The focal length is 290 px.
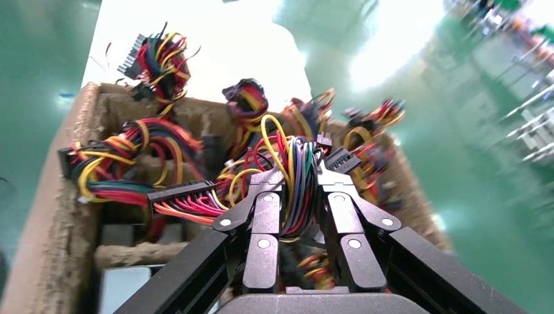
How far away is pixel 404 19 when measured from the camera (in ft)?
12.198

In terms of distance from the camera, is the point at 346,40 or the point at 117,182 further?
the point at 346,40

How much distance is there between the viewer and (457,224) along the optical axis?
6.620 ft

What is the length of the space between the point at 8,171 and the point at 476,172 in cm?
312.0

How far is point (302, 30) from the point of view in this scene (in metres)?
2.442

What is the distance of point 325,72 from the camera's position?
2256 mm

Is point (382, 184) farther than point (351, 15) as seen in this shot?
No

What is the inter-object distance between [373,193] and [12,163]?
1274mm

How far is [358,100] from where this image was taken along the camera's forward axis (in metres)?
2.269

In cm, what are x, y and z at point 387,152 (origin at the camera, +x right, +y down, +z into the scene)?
(16.2, -1.2, 42.7)

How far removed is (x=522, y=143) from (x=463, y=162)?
60.64 inches

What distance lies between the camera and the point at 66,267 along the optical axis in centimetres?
18.8

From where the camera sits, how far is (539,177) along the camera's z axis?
305.4cm

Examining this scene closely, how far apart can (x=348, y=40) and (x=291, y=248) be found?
9.247 ft

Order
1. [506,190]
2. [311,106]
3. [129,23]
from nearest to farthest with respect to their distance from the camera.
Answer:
[311,106] < [129,23] < [506,190]

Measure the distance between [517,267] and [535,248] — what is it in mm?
422

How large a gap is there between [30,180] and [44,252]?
112.7 centimetres

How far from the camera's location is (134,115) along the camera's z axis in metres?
0.295

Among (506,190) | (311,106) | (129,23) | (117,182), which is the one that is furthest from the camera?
(506,190)

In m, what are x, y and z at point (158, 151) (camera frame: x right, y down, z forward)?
(-0.115, -0.008, 0.273)

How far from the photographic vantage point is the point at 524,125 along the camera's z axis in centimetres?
343.5

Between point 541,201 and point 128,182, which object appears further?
point 541,201

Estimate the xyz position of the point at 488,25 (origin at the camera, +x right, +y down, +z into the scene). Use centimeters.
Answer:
(405.5, -259.0, 544.2)
